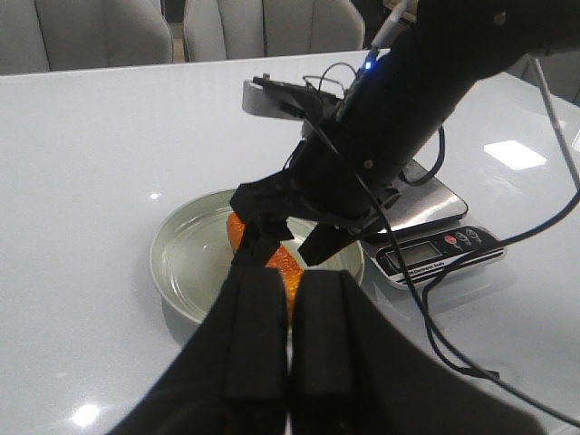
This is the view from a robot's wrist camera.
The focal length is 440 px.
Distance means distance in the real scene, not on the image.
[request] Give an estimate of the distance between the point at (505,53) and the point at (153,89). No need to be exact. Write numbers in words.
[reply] sixty-five centimetres
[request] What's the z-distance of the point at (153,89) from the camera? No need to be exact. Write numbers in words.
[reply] seventy-six centimetres
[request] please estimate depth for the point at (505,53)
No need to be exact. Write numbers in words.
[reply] twenty-three centimetres
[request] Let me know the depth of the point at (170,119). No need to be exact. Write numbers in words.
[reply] sixty-eight centimetres
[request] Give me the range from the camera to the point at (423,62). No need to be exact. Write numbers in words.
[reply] twenty-five centimetres
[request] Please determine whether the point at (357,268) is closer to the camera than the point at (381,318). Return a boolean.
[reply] false
